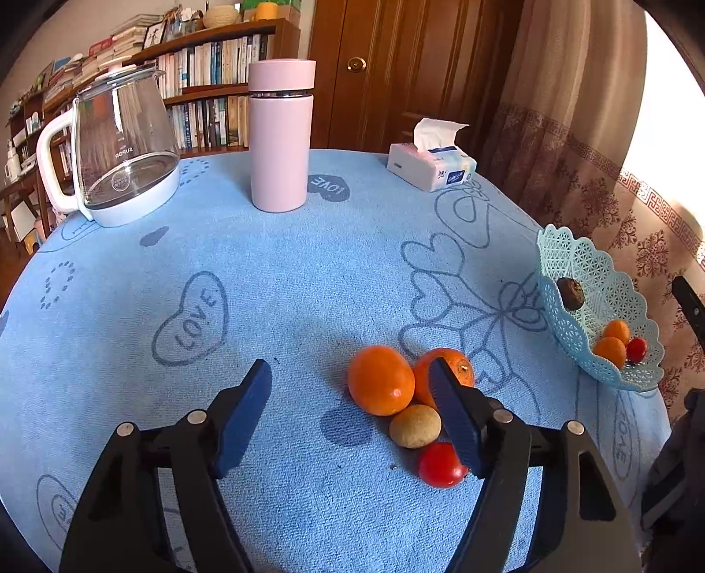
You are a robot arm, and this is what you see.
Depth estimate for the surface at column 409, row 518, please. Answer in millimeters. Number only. 103
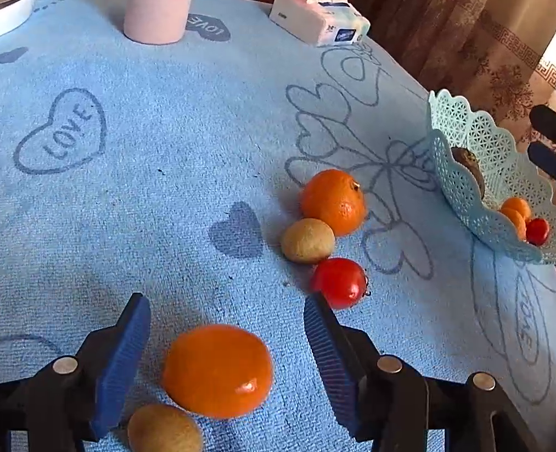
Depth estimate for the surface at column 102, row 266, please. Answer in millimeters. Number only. 140
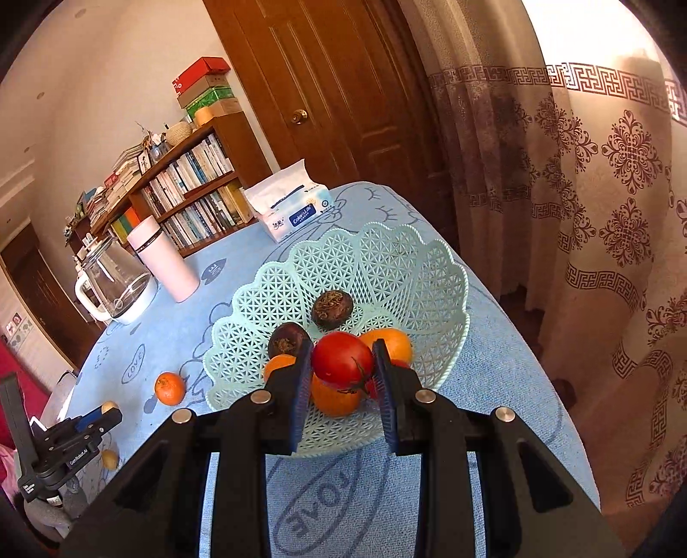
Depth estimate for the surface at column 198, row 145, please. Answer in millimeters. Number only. 995
